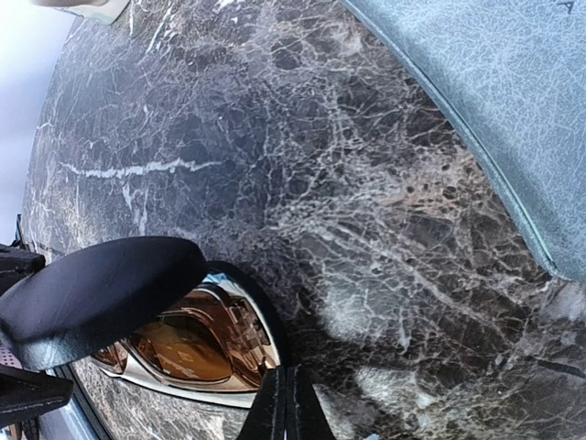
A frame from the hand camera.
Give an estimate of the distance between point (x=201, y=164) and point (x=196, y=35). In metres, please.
0.084
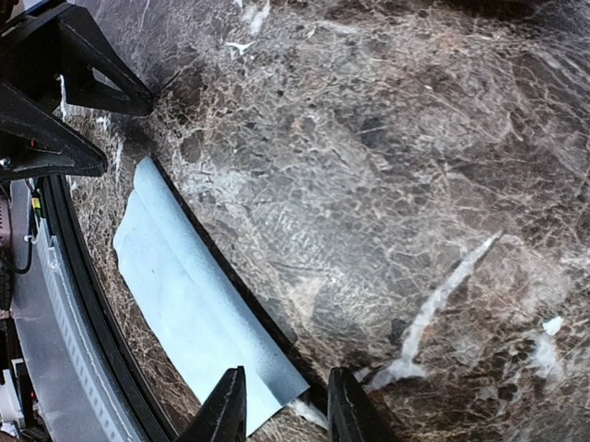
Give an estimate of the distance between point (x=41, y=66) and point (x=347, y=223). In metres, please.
0.185
